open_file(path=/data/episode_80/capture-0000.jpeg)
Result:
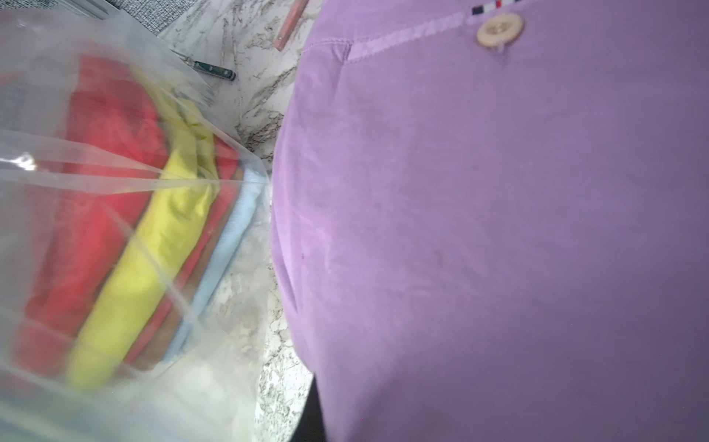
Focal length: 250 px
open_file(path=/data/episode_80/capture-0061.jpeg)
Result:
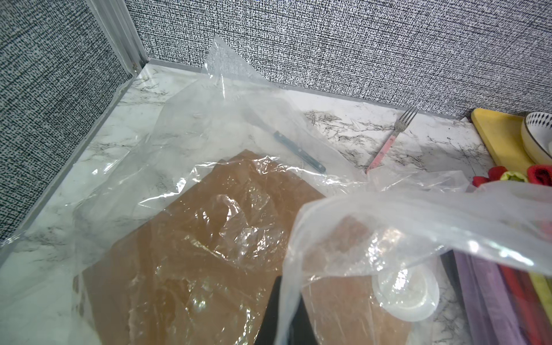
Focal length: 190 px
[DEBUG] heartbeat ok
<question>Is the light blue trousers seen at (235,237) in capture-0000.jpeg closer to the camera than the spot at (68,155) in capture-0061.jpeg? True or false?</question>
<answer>true</answer>
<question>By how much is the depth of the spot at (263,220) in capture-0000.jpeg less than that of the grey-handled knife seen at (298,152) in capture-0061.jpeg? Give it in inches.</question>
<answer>3.0</answer>
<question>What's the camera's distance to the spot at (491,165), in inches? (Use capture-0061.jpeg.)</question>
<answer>16.2</answer>
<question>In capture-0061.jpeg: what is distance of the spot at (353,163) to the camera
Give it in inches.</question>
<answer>14.1</answer>
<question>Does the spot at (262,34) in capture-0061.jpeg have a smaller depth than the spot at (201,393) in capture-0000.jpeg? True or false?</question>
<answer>false</answer>
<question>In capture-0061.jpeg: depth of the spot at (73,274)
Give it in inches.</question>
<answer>8.7</answer>
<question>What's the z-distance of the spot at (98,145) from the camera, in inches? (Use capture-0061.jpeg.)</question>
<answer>11.8</answer>
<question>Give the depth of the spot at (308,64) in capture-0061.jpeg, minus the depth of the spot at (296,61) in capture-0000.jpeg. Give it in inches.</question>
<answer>5.6</answer>
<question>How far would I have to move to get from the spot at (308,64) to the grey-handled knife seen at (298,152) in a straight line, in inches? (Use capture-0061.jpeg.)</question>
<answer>8.5</answer>
